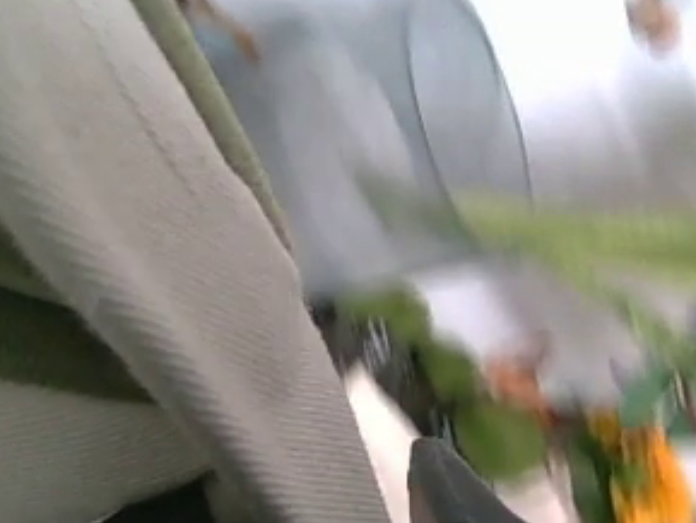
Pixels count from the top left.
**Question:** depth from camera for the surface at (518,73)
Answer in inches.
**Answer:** approximately 23.5in

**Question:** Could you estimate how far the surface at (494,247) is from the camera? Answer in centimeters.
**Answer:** approximately 54.0cm

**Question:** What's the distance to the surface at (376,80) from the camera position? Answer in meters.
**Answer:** approximately 0.601m

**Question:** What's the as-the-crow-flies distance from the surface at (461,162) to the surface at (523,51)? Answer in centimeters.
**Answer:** approximately 7.9cm

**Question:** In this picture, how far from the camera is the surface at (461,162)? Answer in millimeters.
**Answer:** approximately 620mm

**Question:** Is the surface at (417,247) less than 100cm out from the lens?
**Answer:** yes

